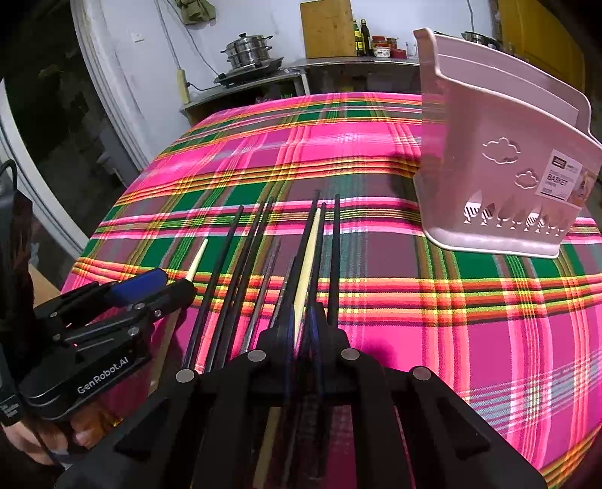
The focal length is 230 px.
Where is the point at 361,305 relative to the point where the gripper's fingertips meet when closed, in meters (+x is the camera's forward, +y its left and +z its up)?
(0.000, -0.035, 0.006)

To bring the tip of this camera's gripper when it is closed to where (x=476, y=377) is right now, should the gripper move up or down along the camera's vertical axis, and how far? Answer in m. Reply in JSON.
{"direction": "down", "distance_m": 0.032}

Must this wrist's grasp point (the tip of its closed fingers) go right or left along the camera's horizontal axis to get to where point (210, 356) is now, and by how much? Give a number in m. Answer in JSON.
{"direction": "left", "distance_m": 0.057}

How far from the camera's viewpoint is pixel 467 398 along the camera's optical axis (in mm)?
80

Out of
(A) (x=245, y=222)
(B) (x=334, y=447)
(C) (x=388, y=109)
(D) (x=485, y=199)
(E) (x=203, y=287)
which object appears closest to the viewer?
(B) (x=334, y=447)

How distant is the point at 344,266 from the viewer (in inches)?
5.85

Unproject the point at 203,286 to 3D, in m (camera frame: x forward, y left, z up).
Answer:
(0.164, 0.073, -0.026)

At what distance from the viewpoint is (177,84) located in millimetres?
941

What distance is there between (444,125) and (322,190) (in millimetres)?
123

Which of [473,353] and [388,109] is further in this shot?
[388,109]

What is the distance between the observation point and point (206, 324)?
0.143 m

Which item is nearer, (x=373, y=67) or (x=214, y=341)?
(x=214, y=341)

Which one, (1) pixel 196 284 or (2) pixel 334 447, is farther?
(1) pixel 196 284

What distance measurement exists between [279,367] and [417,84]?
1594 mm

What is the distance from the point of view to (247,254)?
174 mm

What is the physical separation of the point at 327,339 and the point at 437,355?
0.221 ft

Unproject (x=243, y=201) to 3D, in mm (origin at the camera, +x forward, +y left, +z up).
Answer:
(219, 55, 51)

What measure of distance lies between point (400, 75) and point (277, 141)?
1324mm

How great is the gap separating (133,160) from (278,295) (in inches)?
58.43

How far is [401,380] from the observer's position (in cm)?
6.7

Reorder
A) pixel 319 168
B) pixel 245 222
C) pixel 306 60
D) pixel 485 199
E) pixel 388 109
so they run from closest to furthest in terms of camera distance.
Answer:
1. pixel 485 199
2. pixel 245 222
3. pixel 319 168
4. pixel 388 109
5. pixel 306 60

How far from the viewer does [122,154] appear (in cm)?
132.5

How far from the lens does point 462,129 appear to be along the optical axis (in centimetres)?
8.2

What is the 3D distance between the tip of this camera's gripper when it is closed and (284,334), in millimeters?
37

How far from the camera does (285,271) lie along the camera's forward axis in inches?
6.18

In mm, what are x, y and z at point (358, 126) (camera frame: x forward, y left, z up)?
(276, -81, 173)

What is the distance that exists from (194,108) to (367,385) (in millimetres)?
1549
